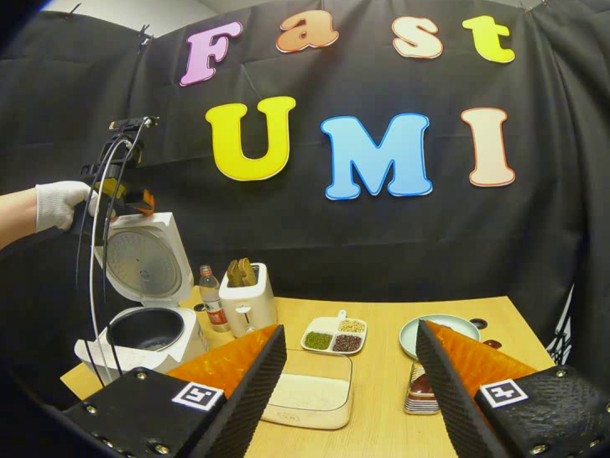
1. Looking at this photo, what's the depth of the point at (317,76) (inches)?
about 30.2 in
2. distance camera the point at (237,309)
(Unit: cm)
about 61.1 cm
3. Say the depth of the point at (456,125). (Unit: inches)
about 27.7 in
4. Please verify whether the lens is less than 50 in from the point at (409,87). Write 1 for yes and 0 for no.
1
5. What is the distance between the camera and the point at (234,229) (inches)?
about 37.0 in
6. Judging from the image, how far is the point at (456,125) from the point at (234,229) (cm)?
about 85.0 cm
